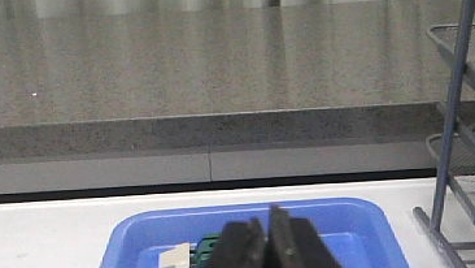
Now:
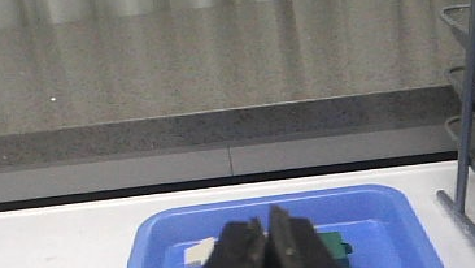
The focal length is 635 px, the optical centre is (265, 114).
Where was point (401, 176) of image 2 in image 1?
[379, 190]
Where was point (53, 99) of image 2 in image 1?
[35, 94]
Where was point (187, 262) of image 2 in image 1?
[161, 266]
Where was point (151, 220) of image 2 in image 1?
[128, 221]
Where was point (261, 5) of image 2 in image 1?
[250, 12]
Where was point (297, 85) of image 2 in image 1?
[282, 94]
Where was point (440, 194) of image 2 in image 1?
[417, 210]
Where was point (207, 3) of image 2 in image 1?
[195, 6]
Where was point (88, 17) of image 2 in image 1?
[75, 13]
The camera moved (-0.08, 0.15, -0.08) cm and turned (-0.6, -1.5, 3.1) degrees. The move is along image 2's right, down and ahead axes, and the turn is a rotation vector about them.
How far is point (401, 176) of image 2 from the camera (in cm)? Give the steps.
Match in image 1: (379, 190)
Lens distortion: small
Without the rotation = (379, 190) rotated by (0.6, 1.5, -3.1) degrees = (400, 177)
Parallax in x = 400 - 401 = -1 px, too small to triangulate
Depth ~ 72.4 cm
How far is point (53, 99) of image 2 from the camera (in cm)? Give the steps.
Match in image 1: (35, 94)
Lens distortion: small
Without the rotation = (35, 94) rotated by (0.6, 1.5, -3.1) degrees = (53, 99)
Parallax in x = 53 - 53 = 0 px, too small to triangulate
Depth ~ 81.9 cm
